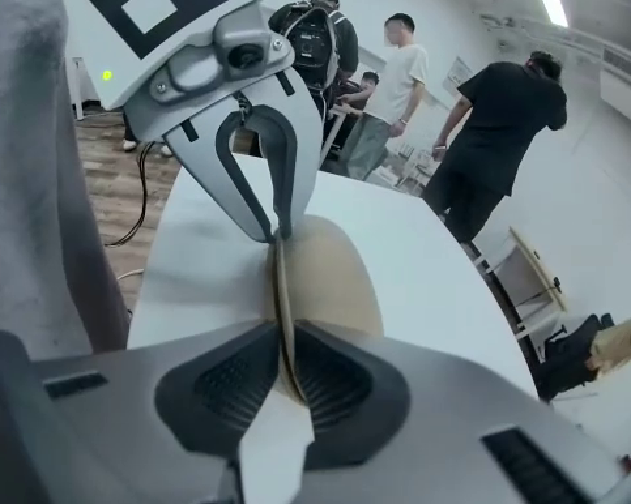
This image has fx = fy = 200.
> I'm trying to figure out if point [114, 148] or point [194, 192] is closer to the camera. Which?
Point [194, 192].
> From the camera, how far is point [272, 329]?
10.3 cm or so.
> Given point [443, 235] and point [399, 372], return the one farther from the camera.
I'd go with point [443, 235].
> Give the depth of point [457, 270] relative to the camera.
About 36.9 cm from the camera.
> Roughly how far is point [457, 270] from point [225, 349] in the actual scene?
About 43.8 cm.
> Could you tell me how far apart point [114, 148] and point [399, 372] really are?
Straight line: 232.6 cm.
